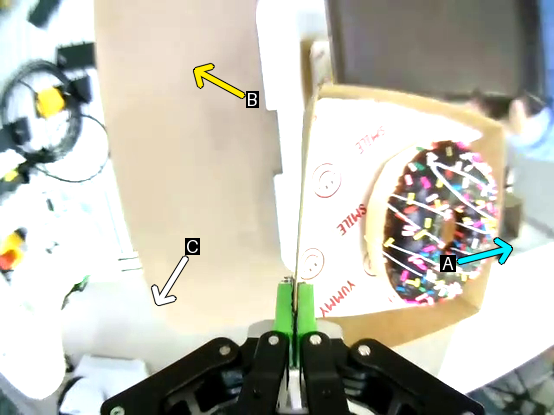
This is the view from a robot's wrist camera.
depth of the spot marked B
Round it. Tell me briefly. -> The spot marked B sits about 42 centimeters away.
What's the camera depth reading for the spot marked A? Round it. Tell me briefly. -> The depth is 68 centimeters.
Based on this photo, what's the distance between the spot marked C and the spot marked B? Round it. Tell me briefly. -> Around 42 centimeters.
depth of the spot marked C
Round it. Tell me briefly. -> About 56 centimeters from the camera.
